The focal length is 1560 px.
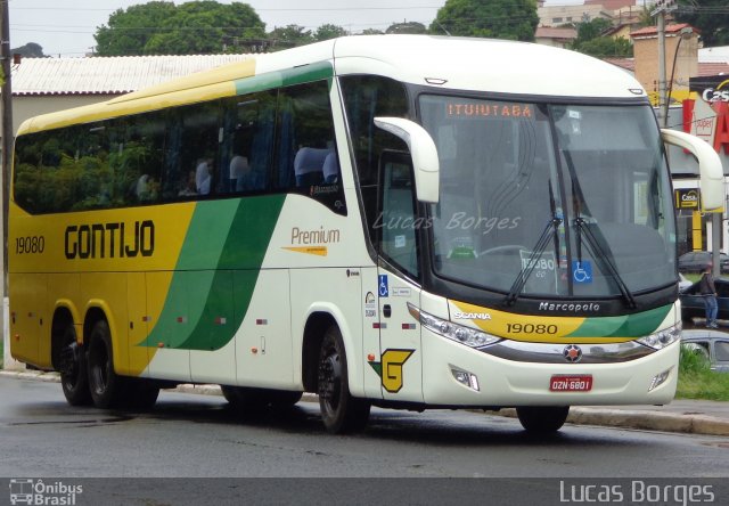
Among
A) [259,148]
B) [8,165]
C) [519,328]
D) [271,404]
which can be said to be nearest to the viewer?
[519,328]

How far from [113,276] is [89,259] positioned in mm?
718

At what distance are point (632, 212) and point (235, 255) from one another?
4620 millimetres

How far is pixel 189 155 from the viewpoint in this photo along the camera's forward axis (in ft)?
57.1

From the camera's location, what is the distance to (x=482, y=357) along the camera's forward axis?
41.9ft

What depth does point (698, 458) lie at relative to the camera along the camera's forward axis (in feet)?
39.4

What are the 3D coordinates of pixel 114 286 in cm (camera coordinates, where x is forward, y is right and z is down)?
(1920, -308, 41)

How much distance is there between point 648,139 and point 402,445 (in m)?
3.50

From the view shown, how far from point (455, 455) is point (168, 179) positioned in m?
6.82

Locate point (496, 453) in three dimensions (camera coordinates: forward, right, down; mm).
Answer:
(12531, 1059, 1609)

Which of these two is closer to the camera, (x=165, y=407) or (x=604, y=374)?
(x=604, y=374)

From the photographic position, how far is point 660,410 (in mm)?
15945

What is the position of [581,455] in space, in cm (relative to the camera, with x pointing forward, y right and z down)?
(1241, 173, 161)

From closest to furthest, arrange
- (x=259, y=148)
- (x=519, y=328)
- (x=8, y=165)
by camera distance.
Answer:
(x=519, y=328) < (x=259, y=148) < (x=8, y=165)

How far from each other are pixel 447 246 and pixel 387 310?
875 millimetres

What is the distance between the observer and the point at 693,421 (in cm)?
1495

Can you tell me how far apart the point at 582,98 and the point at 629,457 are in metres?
3.36

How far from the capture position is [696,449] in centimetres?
1288

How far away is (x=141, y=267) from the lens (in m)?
18.4

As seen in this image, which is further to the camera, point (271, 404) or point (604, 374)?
point (271, 404)

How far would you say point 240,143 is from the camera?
16.3 meters

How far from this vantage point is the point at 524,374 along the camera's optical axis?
1278cm
